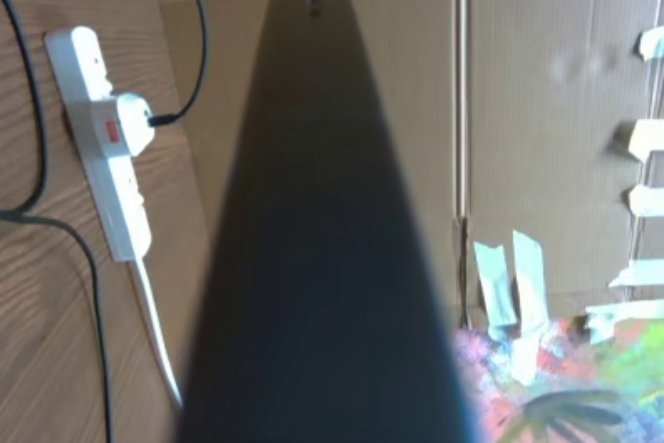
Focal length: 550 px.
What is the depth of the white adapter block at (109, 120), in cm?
48.2
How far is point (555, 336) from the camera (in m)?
1.048
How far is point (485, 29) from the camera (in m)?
0.807
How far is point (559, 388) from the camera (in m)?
1.101
